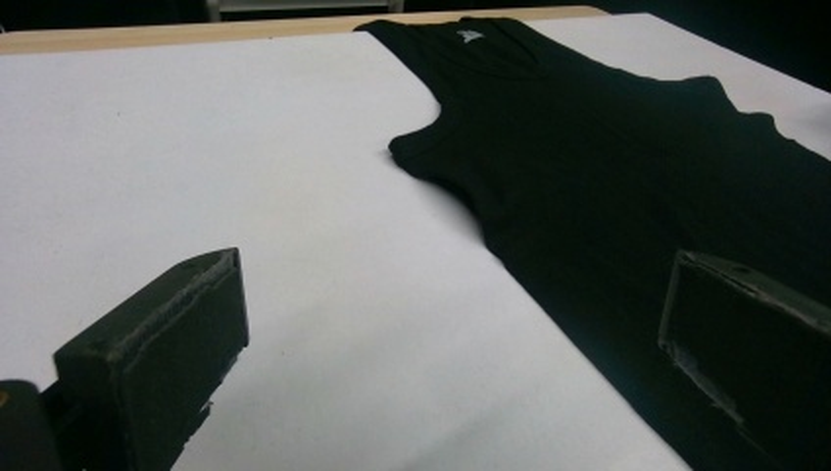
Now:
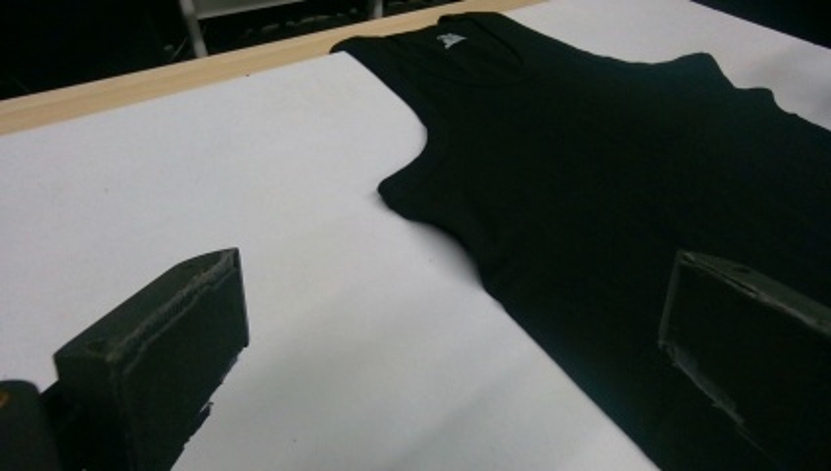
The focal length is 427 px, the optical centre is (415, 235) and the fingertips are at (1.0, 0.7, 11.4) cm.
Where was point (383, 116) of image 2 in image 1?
[398, 88]
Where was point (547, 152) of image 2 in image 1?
[556, 138]
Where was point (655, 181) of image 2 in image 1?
[657, 176]
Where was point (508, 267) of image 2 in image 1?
[511, 229]
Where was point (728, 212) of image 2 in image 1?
[726, 212]
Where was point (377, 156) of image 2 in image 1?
[389, 119]
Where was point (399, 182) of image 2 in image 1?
[411, 143]
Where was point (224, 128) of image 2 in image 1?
[242, 78]
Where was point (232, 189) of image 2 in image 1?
[244, 130]
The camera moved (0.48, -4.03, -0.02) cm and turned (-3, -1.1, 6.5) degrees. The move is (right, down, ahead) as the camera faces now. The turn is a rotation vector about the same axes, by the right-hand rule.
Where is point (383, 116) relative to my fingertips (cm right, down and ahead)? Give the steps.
Same point in image 1: (398, 88)
Lens distortion: small
With the camera's turn undone = (398, 88) rotated by (3, 1.1, -6.5) degrees = (388, 65)
Shift in y = 65 - 116 = -51 px
Pixels from centre = 65 - 235 = -170 px
Depth = (focal length · move down - pixels from centre · move ahead) / shift = (427 · (-4.03) - (-170) · (-0.02)) / (-51) = (-1720.81 - 3.4) / (-51) = -1724.21 / (-51) = 33.8 cm
Right of the camera = (x - centre x) · depth / focal length = (383 - 415) · 33.8 / 427 = -2.5 cm
Down from the camera = (y - centre y) · depth / focal length = (116 - 235) · 33.8 / 427 = -9.4 cm
Offset = (right, down, depth) - fingertips = (-2.5, -9.4, 33.8) - (1.0, 0.7, 11.4) = (-3.5, -10.1, 22.4) cm
Is that point where the fingertips would close? no
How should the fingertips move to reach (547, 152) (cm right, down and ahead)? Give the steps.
Same point in image 1: (556, 138)
Lens distortion: small
With the camera's turn undone = (556, 138) rotated by (3, 1.1, -6.5) degrees = (554, 97)
Shift in y = 97 - 152 = -55 px
Pixels from centre = 97 - 235 = -138 px
Depth = (focal length · move down - pixels from centre · move ahead) / shift = (427 · (-4.03) - (-138) · (-0.02)) / (-55) = (-1720.81 - 2.76) / (-55) = -1723.57 / (-55) = 31.3 cm
Right of the camera = (x - centre x) · depth / focal length = (547 - 415) · 31.3 / 427 = 9.7 cm
Down from the camera = (y - centre y) · depth / focal length = (152 - 235) · 31.3 / 427 = -6.1 cm
Offset = (right, down, depth) - fingertips = (9.7, -6.1, 31.3) - (1.0, 0.7, 11.4) = (8.7, -6.8, 19.9) cm
Is that point where the fingertips would close? no
